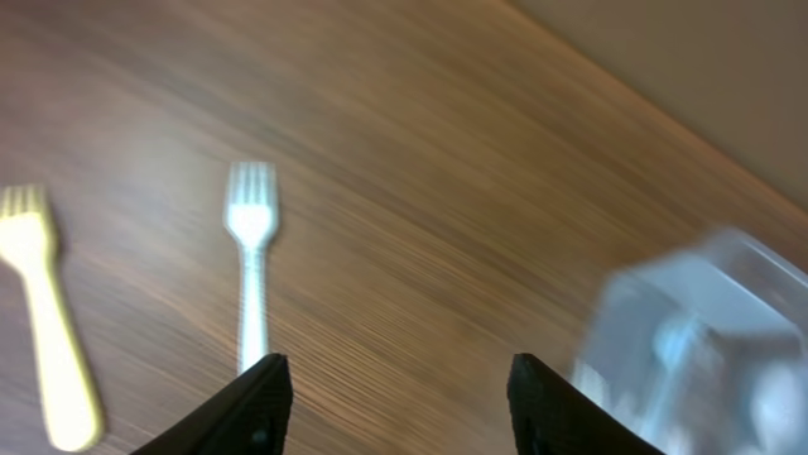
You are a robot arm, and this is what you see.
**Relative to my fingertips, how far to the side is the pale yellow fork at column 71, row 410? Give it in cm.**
17.9 cm to the left

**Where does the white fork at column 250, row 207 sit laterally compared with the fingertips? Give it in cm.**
10.0 cm to the left

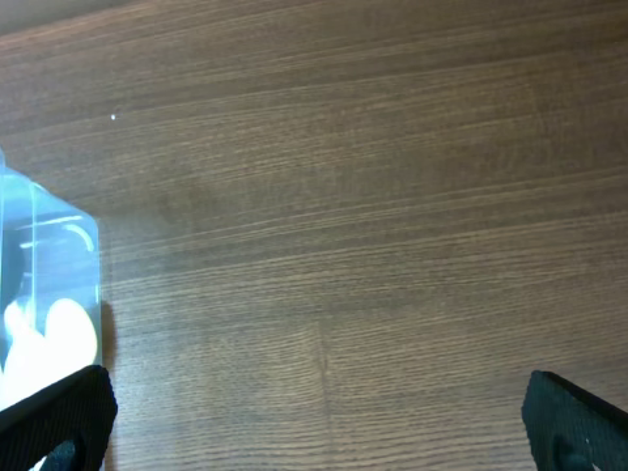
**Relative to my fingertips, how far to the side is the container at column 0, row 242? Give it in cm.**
15.4 cm to the left

